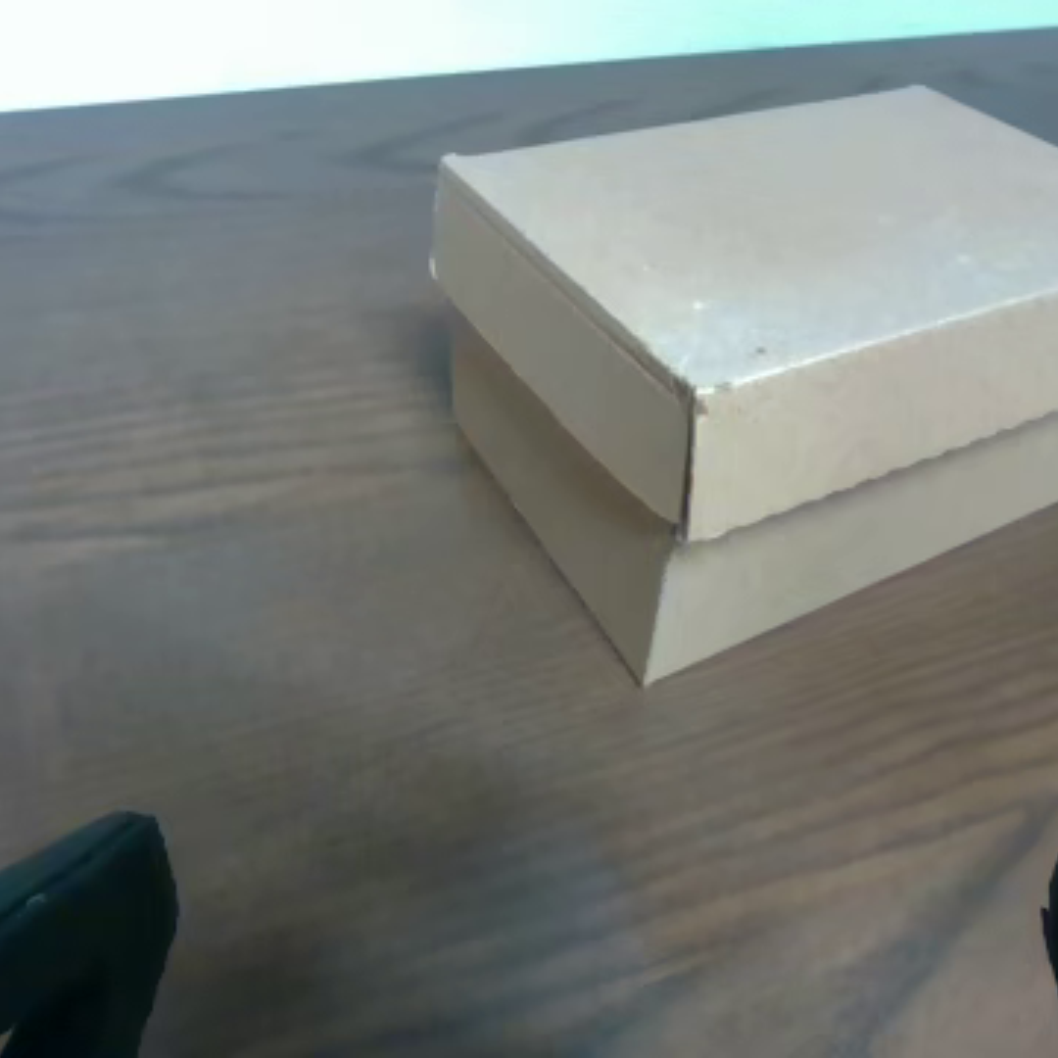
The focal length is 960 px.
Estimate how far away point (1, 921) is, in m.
0.07
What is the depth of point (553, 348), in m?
0.24
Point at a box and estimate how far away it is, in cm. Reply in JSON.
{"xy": [827, 310], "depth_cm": 22.4}
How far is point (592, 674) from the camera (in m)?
0.28
